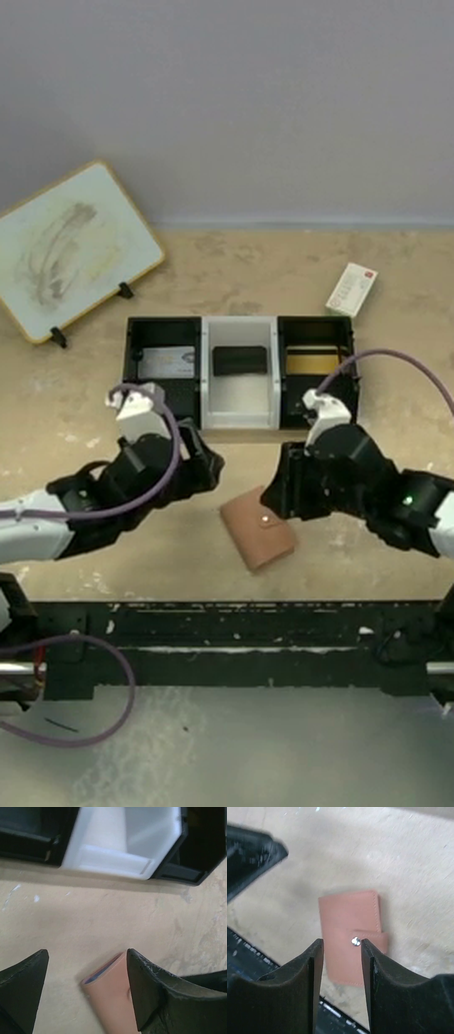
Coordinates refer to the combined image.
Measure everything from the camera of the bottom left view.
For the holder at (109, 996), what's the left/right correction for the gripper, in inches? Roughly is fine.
I'd say 1 inch to the right.
